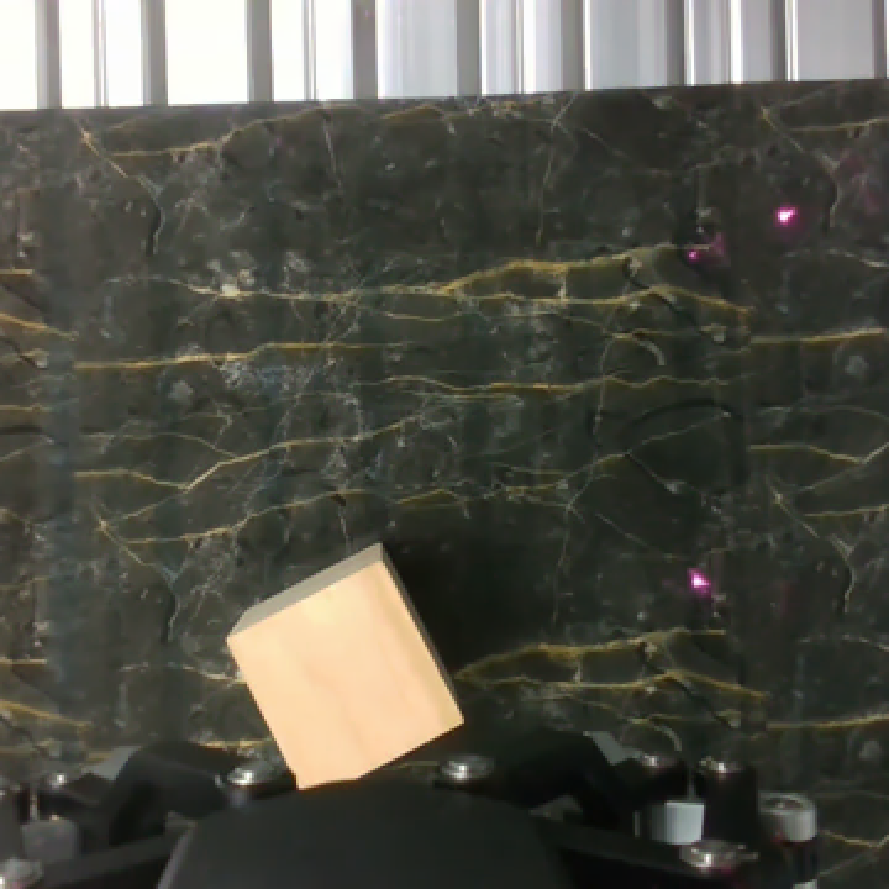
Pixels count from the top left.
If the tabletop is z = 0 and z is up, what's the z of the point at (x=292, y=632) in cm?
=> 5.9
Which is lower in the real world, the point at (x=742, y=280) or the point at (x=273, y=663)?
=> point at (x=742, y=280)
